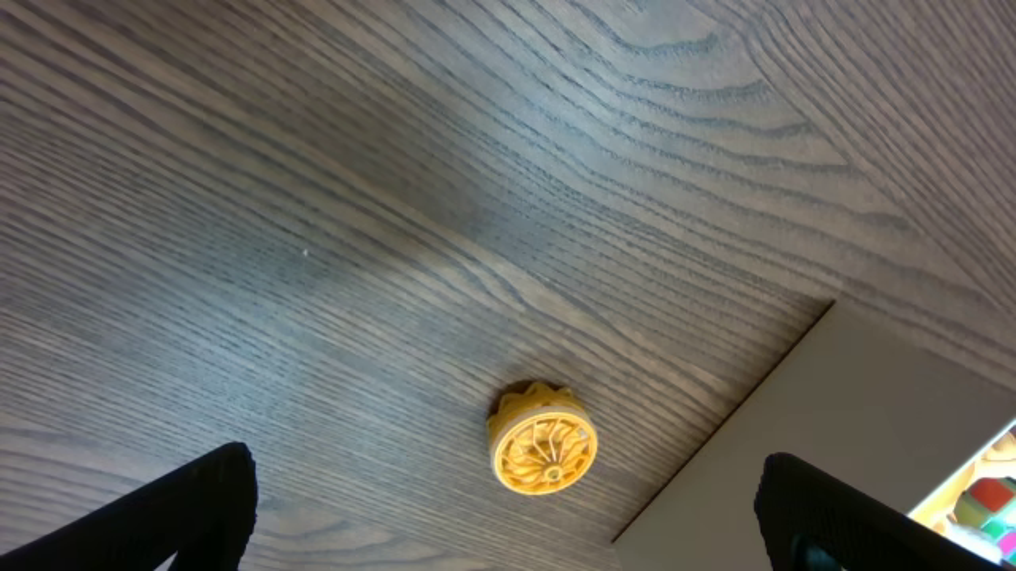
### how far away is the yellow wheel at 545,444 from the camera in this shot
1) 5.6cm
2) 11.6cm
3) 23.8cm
3

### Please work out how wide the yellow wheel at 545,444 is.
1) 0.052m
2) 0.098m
1

